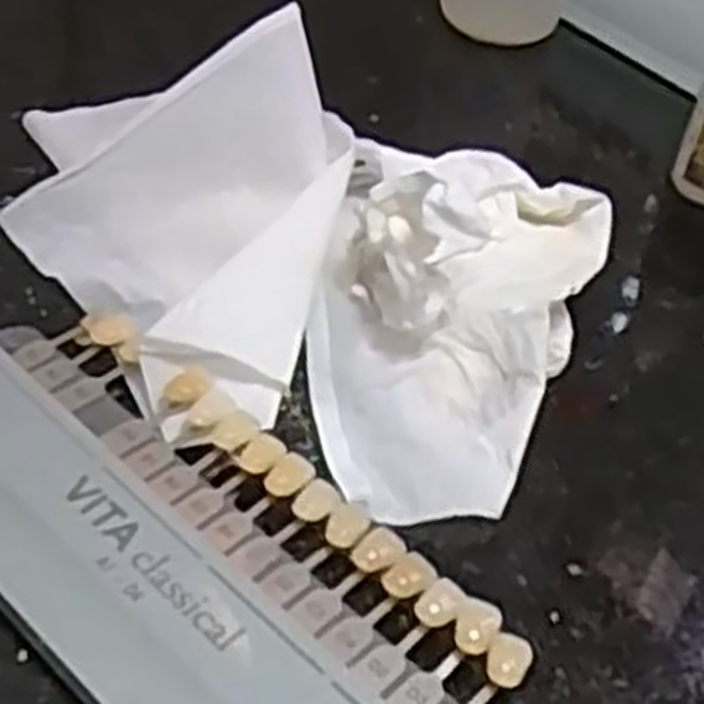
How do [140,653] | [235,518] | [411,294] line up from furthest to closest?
[411,294] > [235,518] > [140,653]

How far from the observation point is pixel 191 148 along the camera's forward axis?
1.069ft

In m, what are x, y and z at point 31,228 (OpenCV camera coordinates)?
(-0.088, -0.034, 0.320)

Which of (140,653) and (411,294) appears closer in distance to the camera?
(140,653)

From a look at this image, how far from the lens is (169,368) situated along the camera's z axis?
0.275 meters

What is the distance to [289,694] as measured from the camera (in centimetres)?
22.2

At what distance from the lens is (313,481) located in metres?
0.257

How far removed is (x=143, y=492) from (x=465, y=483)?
71 mm

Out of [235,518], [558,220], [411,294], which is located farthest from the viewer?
[558,220]

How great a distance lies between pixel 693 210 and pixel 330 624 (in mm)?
211

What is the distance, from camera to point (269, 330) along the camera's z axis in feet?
0.924

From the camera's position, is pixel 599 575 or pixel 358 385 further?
pixel 358 385

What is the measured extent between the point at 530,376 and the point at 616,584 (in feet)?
0.166

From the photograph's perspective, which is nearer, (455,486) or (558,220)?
(455,486)

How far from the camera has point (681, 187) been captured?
38.0cm

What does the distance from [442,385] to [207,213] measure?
3.20 inches

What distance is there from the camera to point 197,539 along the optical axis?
24.5 cm

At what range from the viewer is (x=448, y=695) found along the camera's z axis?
0.745ft

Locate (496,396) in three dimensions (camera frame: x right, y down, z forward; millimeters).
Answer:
(34, 10, 283)

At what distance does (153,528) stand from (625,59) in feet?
1.036

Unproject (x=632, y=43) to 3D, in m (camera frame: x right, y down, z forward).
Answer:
(0.113, -0.124, 0.467)

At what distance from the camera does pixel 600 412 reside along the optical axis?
298 millimetres

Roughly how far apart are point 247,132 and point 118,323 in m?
0.073
